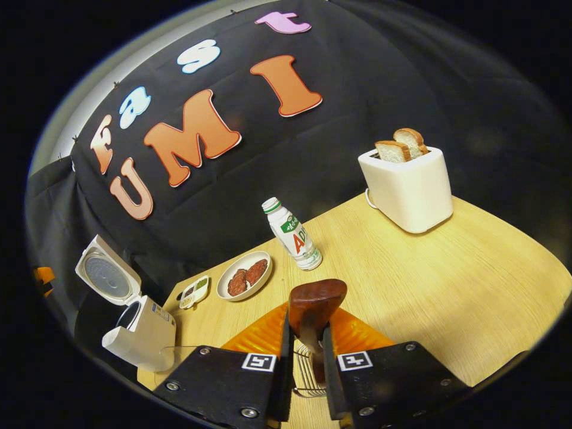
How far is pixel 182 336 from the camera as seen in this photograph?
0.393 m

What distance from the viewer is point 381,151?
328mm

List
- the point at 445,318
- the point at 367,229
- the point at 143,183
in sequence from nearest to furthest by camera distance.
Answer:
the point at 445,318
the point at 367,229
the point at 143,183

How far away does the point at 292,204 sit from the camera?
68.6 centimetres

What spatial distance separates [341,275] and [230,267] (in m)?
0.385

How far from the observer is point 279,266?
1.624ft

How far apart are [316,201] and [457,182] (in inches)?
24.79

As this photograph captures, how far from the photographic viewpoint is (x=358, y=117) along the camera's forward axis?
0.533m

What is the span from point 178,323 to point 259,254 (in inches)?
16.16

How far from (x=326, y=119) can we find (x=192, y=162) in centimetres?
50.2

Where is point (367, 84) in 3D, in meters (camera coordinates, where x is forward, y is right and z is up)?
(0.472, 0.266, 0.515)

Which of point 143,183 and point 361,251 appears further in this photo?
point 143,183

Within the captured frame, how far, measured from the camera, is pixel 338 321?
0.101 meters

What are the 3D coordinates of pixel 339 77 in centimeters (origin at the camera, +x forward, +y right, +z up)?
(47.2, 16.4, 53.3)

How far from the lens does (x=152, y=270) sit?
1.008 metres

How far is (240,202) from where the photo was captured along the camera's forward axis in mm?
697

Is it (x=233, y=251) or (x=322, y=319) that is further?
(x=233, y=251)

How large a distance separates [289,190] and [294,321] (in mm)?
595

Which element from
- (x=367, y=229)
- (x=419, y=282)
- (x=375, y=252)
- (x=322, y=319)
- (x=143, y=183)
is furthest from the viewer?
(x=143, y=183)

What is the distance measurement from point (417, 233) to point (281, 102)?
22.79 inches

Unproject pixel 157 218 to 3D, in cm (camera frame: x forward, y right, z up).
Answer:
(76.3, -61.7, -1.6)

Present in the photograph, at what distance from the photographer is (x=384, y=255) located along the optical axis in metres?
0.324

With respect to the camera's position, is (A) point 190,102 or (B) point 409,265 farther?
(A) point 190,102
